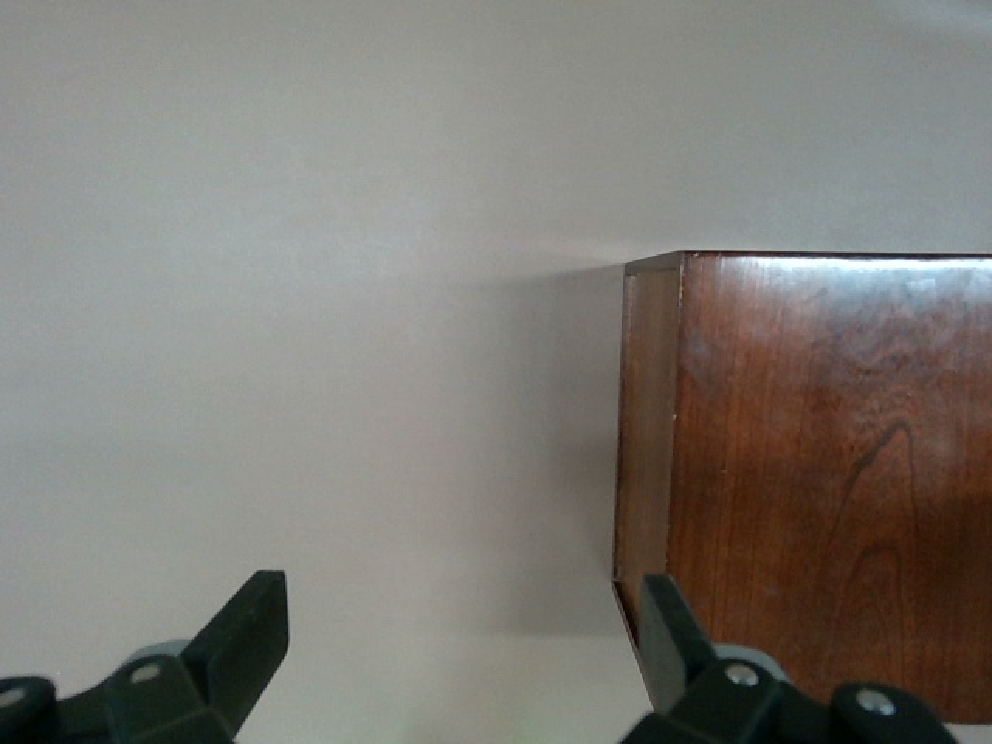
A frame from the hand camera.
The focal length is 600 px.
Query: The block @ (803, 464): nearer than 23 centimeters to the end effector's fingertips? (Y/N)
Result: N
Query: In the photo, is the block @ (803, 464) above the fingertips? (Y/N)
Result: Y
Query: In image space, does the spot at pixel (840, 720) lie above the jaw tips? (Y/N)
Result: N
